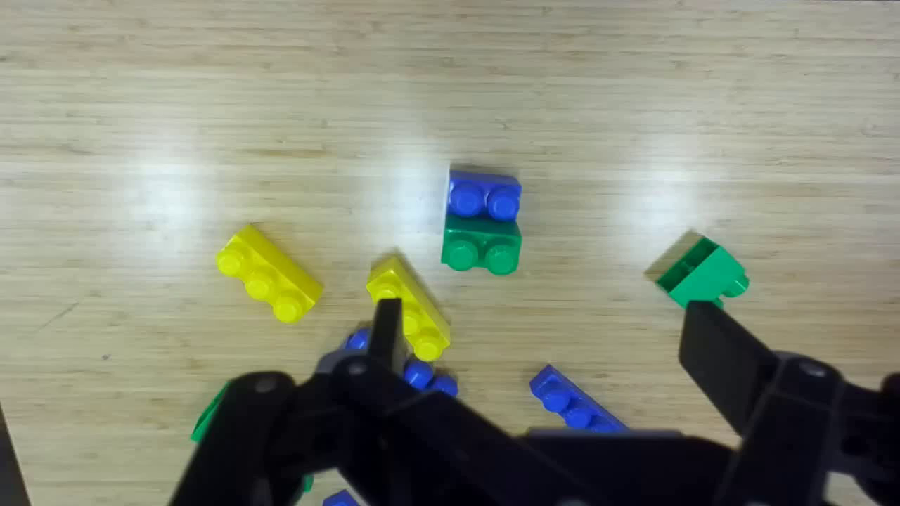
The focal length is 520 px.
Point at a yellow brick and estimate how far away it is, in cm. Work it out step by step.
Position in the image: (251, 261)
Opposite edges: (228, 242), (308, 310)
Size in pixels = √((308 − 228)² + (310 − 242)²) = 105 px
Physical size ≈ 9.3 cm
Distance = focal length × physical size / size in pixels = 520 × 9.3 / 105 = 46.1 cm
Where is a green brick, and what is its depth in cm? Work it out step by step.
Position in the image: (482, 241)
Opposite edges: (444, 240), (520, 251)
Size in pixels = √((520 − 444)² + (251 − 240)²) = 77 px
Physical size ≈ 6.0 cm
Distance = focal length × physical size / size in pixels = 520 × 6.0 / 77 = 40.5 cm
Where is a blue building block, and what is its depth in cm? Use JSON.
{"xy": [567, 401], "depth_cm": 52.2}
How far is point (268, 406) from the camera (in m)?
0.101
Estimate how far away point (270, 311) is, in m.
0.522
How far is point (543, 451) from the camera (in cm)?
8.9
